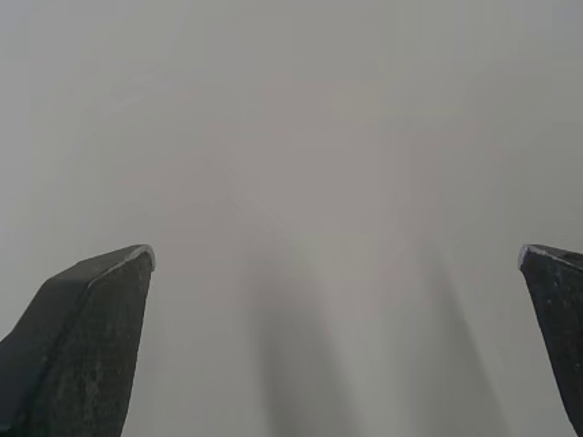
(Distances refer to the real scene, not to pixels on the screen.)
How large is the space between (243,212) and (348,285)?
0.039m

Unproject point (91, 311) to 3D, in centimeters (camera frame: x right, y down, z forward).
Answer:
(-2.7, 1.2, 7.2)

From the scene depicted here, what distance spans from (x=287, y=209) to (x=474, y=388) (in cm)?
7.1

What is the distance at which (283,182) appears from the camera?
0.537ft

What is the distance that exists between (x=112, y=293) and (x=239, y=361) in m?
0.078

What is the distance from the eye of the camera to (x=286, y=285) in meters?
0.155

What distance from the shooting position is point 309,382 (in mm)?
146

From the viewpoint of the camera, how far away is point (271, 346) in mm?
151

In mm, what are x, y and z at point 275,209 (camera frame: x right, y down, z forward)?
(-5, -3, 162)

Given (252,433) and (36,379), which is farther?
(252,433)

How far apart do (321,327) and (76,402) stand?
91mm

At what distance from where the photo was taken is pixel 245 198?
165mm

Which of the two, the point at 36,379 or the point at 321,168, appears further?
the point at 321,168

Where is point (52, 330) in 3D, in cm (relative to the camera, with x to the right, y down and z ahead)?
(-2.9, 1.4, 6.5)

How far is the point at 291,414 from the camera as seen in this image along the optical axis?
0.473 feet

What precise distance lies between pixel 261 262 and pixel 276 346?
0.081 ft

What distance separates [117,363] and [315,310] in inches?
3.07

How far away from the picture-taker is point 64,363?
63mm

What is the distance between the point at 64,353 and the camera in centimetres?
6.3

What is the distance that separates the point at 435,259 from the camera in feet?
0.481
